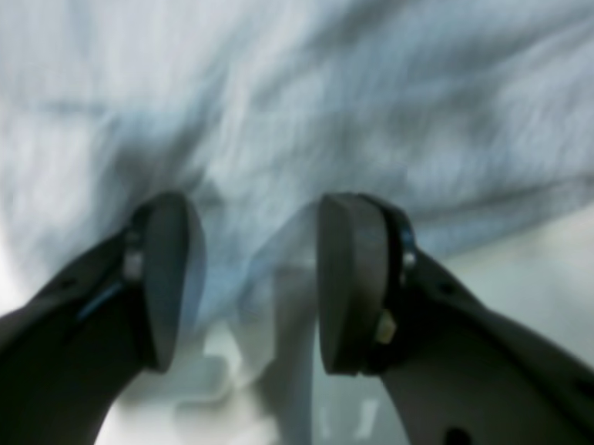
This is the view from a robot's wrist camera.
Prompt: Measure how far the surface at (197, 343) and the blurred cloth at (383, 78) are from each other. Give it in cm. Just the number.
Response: 10.1

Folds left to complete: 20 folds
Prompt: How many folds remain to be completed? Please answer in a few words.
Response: 20 folds

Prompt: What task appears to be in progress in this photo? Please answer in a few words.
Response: Handling a piece of cloth

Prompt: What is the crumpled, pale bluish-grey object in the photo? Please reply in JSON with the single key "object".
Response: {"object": "cloth"}

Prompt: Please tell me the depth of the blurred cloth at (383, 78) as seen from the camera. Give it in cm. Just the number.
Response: 13.4

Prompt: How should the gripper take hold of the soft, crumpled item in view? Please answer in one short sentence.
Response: Pinch a raised fold gently between the two fingers and lift it slowly.

